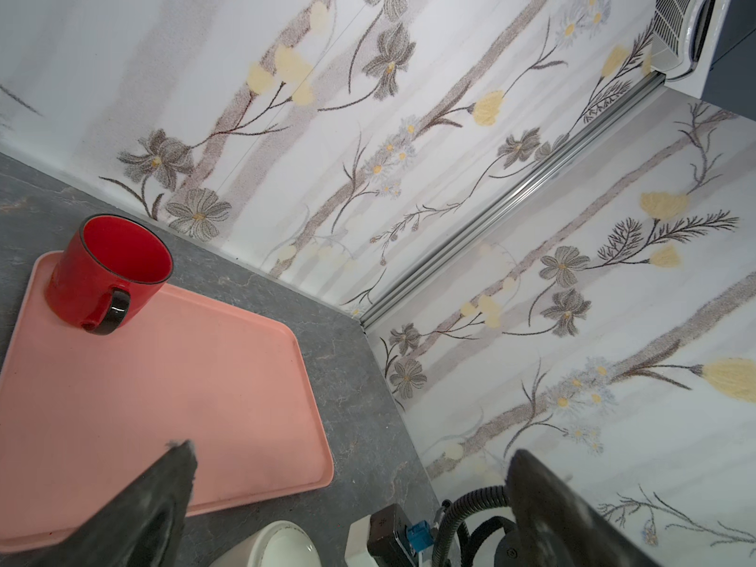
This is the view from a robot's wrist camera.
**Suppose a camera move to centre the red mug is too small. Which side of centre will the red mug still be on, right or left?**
left

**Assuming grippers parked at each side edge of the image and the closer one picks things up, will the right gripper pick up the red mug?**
no

